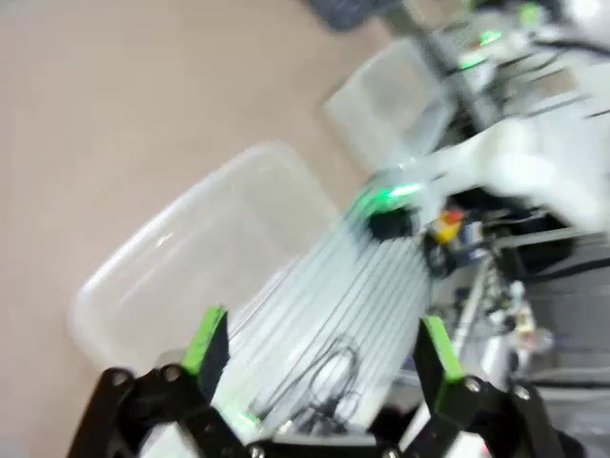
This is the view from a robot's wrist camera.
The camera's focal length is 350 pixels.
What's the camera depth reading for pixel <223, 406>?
Approximately 562 mm
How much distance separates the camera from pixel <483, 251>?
Approximately 1050 mm
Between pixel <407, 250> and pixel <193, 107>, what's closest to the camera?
Pixel <193, 107>
